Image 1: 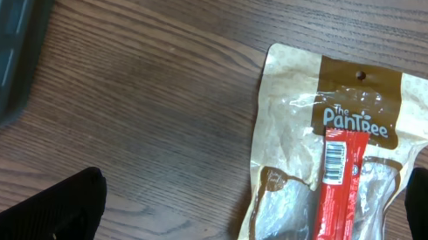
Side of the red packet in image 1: right.
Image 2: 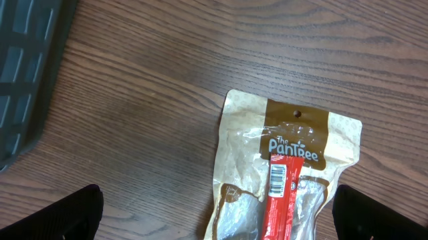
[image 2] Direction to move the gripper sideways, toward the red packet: right.
